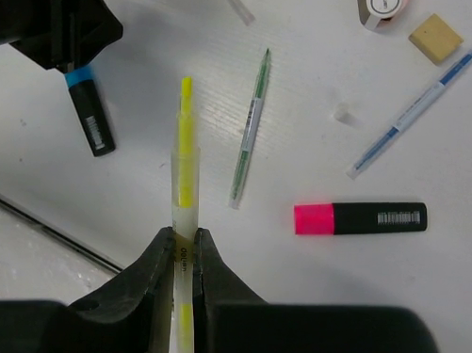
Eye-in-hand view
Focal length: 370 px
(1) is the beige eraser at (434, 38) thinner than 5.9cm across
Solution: yes
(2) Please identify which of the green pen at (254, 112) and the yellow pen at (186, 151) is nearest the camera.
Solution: yellow pen
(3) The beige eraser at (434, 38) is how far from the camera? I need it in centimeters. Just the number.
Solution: 28.9
